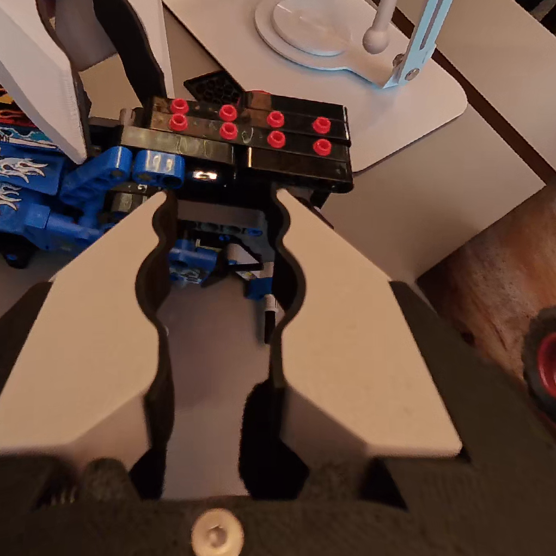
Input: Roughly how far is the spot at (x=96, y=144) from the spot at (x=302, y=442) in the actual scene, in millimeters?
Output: 115 millimeters
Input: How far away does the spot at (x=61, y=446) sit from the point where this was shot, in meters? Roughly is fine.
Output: 0.06 meters
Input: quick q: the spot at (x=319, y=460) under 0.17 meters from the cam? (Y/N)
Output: Y
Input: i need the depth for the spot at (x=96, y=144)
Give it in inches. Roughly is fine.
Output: 5 inches
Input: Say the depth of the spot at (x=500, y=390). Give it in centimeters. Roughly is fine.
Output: 8 centimeters
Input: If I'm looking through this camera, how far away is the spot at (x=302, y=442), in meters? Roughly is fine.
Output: 0.08 meters
